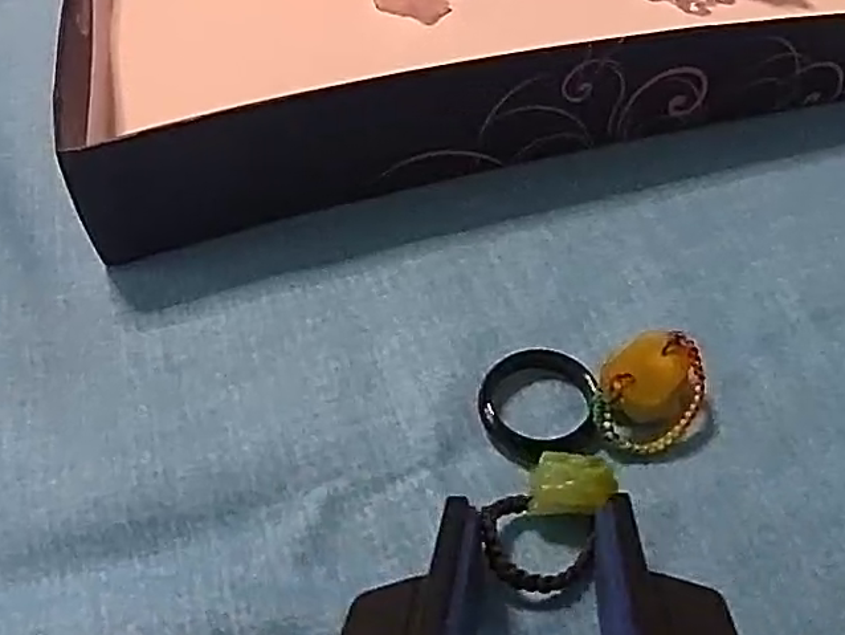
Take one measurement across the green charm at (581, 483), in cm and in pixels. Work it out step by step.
True size ≈ 1.4 cm
Opposite edges: (529, 483), (616, 483)
Apparent size = 616 - 529 = 87 px
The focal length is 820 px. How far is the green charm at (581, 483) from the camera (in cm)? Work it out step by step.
Depth = focal length × true size / apparent size = 820 × 1.4 / 87 = 13.2 cm
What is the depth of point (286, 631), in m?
0.117
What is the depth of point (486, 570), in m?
0.128
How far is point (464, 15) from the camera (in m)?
0.237
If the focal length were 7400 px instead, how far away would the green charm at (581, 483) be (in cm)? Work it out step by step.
Depth = focal length × true size / apparent size = 7400 × 1.4 / 87 = 119.1 cm
